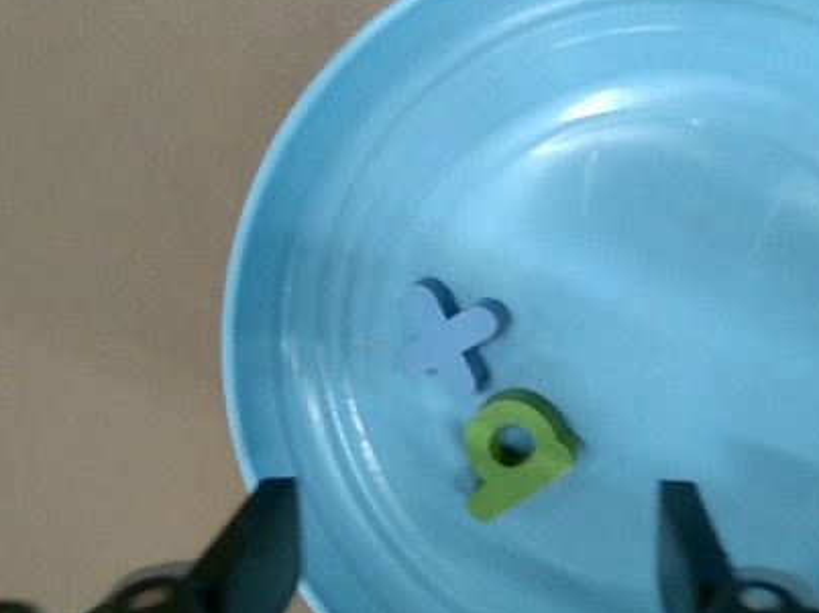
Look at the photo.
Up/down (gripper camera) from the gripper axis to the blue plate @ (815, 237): up
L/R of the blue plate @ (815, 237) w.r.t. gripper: right
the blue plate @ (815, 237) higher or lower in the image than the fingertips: higher
